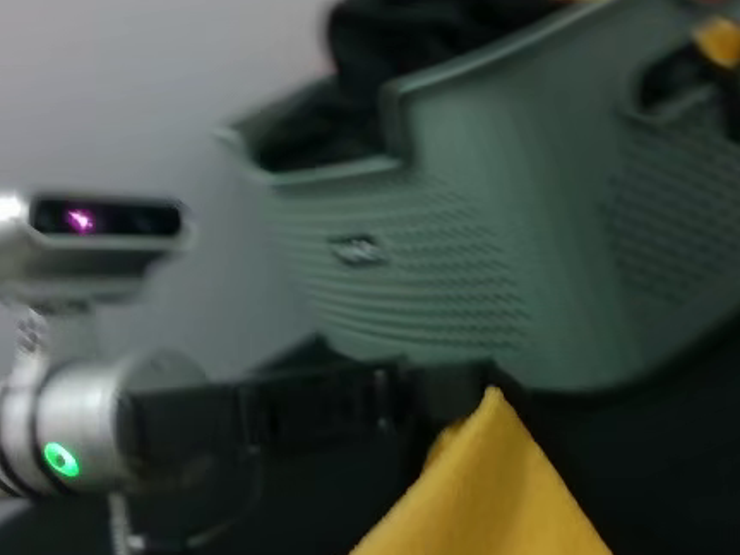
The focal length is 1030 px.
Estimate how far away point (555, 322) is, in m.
0.530
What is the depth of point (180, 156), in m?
0.788
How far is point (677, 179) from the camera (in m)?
0.527
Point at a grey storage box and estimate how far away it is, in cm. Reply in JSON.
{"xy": [564, 230], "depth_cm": 50.3}
